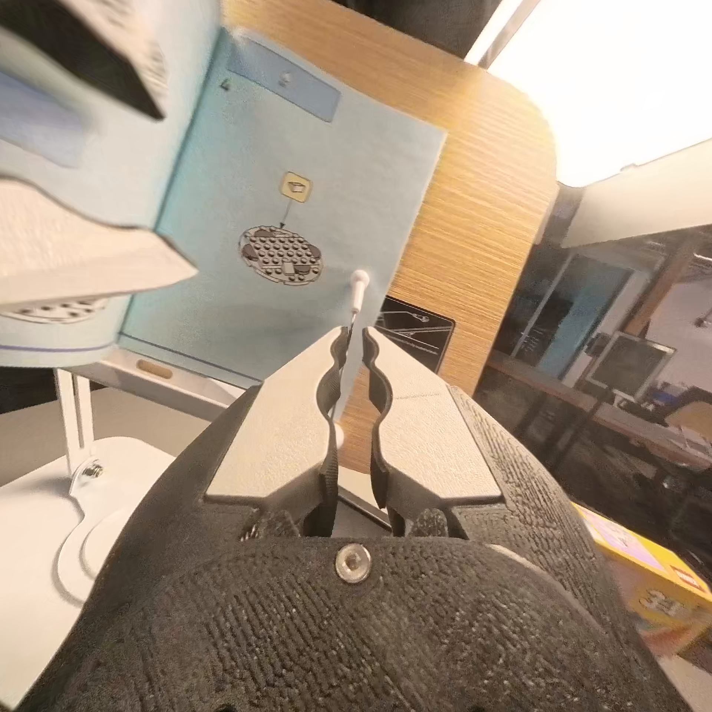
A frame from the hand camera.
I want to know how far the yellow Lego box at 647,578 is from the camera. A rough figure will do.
20 cm
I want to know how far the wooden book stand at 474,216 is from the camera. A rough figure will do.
17 cm
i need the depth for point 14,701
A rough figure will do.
15 cm
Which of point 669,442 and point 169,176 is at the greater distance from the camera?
point 669,442
